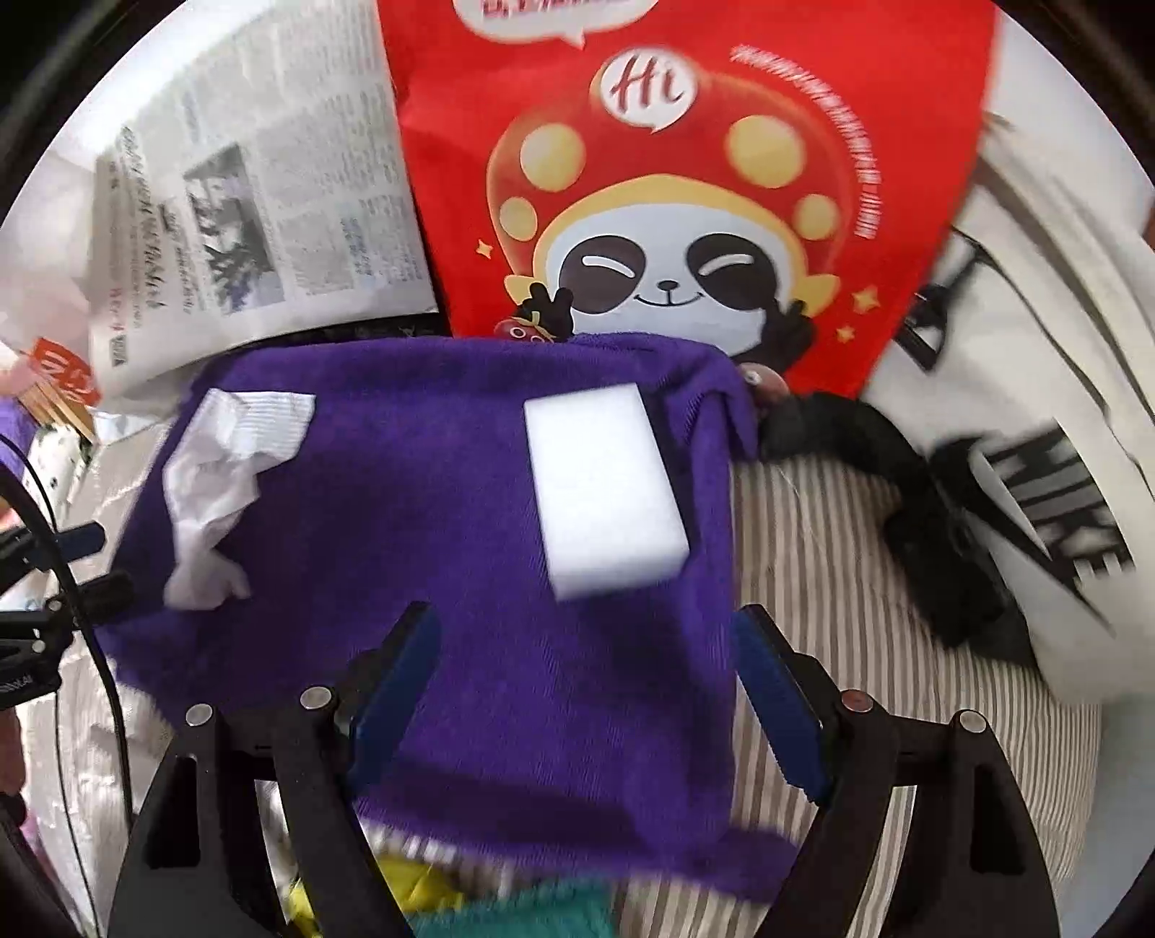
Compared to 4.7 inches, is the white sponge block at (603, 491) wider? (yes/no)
no
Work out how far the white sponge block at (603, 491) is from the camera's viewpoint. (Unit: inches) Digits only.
6
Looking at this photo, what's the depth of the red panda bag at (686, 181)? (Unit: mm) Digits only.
132
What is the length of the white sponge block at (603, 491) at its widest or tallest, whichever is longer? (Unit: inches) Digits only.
3
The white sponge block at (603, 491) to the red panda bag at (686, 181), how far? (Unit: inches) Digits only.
5
